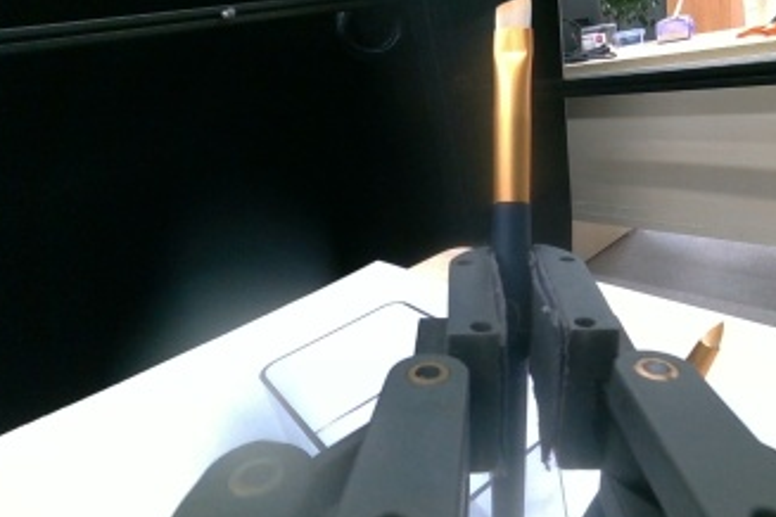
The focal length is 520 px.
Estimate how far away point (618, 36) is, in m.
1.806
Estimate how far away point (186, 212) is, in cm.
106.1
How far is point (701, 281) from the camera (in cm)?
155.8
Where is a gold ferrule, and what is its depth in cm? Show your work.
Pixel: (513, 39)
Endpoints: (513, 29), (513, 200)
Apparent size = 200 - 29 = 171 px
True size ≈ 3.0 cm
Depth = focal length * true size / apparent size = 520 * 3.0 / 171 = 9.1 cm
